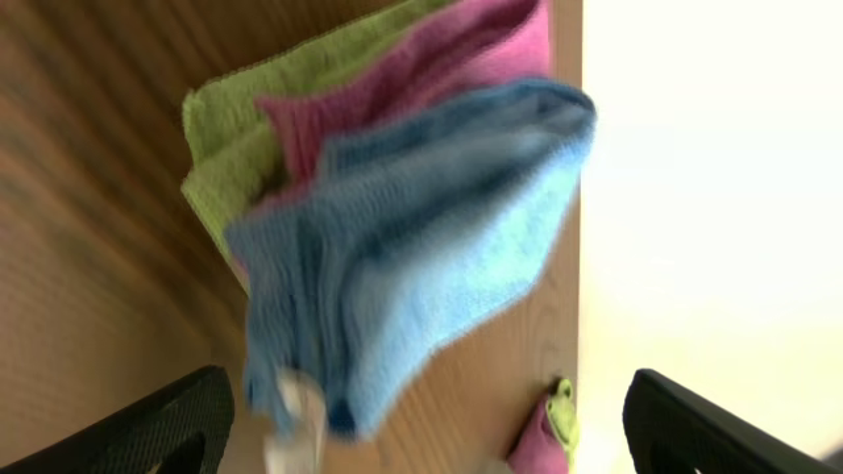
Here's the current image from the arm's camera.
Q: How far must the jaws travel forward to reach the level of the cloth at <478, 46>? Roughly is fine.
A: Roughly 11 centimetres
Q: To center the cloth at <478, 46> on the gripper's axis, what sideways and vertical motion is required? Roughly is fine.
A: 2 centimetres right, 7 centimetres up
